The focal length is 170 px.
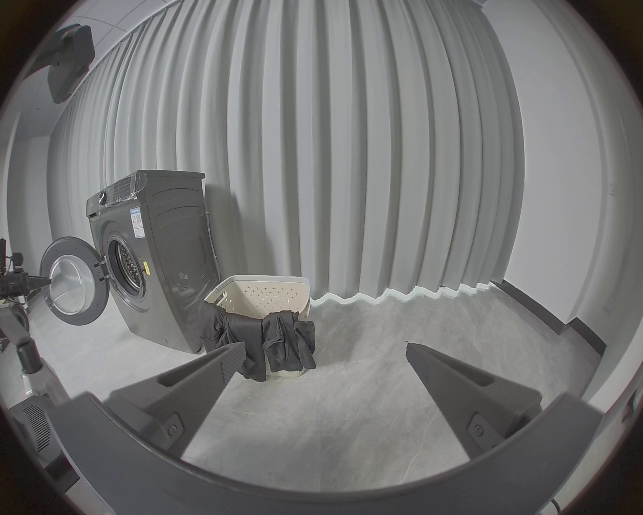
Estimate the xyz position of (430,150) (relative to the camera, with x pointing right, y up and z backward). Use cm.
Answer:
(62.2, 61.4, -80.1)

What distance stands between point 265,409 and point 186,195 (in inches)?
37.80

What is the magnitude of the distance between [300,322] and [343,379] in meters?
0.37

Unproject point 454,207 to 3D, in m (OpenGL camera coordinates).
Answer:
(0.825, 0.312, -0.900)

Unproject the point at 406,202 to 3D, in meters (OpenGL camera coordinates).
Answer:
(0.512, 0.329, -0.964)

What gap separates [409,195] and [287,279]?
83.9 centimetres

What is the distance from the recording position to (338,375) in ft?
2.11

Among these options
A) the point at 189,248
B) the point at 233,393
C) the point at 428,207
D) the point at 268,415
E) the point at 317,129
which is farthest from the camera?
the point at 428,207

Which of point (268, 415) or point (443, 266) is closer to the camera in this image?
point (268, 415)

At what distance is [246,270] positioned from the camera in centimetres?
107.8

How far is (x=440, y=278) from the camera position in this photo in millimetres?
1099

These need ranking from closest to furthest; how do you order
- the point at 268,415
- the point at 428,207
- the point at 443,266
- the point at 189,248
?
the point at 268,415, the point at 189,248, the point at 428,207, the point at 443,266

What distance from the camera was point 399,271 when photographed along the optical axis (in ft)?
3.69

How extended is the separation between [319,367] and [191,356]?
0.64 m

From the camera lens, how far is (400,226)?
1029 millimetres

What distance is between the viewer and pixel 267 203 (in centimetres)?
100.6

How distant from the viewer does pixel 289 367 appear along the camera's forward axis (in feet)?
1.71

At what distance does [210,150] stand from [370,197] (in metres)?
0.99

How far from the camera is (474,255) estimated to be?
1028 millimetres

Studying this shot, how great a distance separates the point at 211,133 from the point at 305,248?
0.92 m

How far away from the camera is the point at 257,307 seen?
79.8cm

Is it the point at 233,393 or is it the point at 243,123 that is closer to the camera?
the point at 233,393

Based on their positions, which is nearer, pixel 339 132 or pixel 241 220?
pixel 339 132
